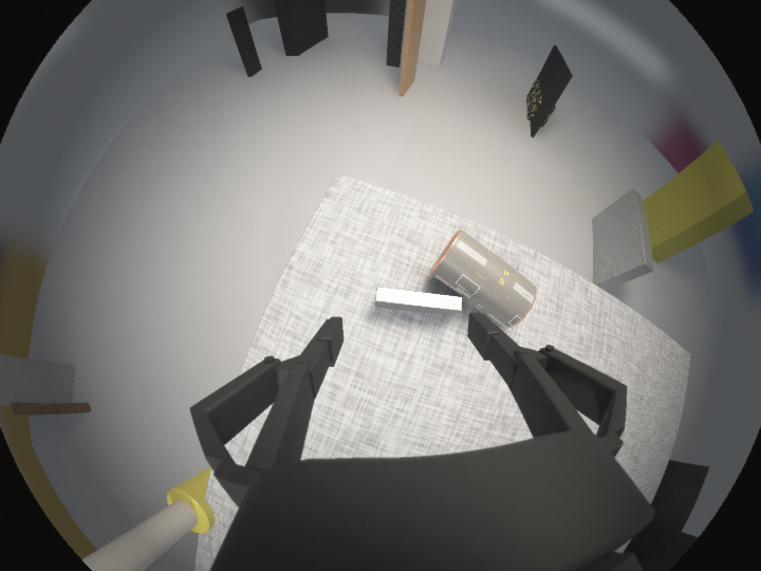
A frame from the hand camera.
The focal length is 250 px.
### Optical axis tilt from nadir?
about 15 deg

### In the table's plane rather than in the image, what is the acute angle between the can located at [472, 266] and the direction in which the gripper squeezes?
about 37 deg

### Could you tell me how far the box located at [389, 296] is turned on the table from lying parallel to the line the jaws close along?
about 8 deg

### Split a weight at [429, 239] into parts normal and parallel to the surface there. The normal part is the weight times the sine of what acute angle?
about 90 deg

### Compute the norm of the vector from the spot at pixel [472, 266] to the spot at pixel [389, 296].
about 4 in

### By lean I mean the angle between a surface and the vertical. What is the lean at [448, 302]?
about 89 deg

